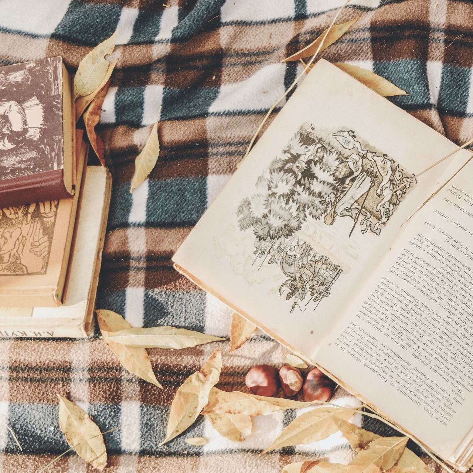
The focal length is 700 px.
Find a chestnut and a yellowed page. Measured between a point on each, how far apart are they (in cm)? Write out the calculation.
Chestnut: at (262, 380), depth ~ 60.8 cm
Yellowed page: at (315, 207), depth ~ 60.8 cm
Offset in the image plane ~ 15.8 cm
Depth offset = 60.8 - 60.8 = 0.0 cm
Distance = sqrt(offset in the image plane**2 + depth offset**2) = sqrt(15.8**2 + 0.0**2) = 15.8 cm
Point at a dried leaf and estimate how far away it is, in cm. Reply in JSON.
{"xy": [161, 337], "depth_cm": 61.5}
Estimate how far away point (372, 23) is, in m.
0.635
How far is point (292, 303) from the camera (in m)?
0.596
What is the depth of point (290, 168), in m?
0.613
